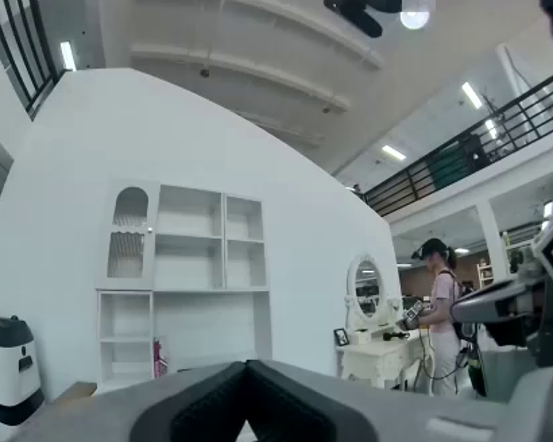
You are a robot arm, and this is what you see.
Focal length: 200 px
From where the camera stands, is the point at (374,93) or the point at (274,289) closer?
The point at (274,289).
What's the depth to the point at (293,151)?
7.3 ft.
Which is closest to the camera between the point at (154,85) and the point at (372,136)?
The point at (154,85).
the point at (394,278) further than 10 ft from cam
No.
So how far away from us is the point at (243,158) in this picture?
6.1 ft.
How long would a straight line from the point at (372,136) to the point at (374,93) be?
3.3 ft.
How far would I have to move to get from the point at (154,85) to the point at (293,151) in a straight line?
5.3 ft.
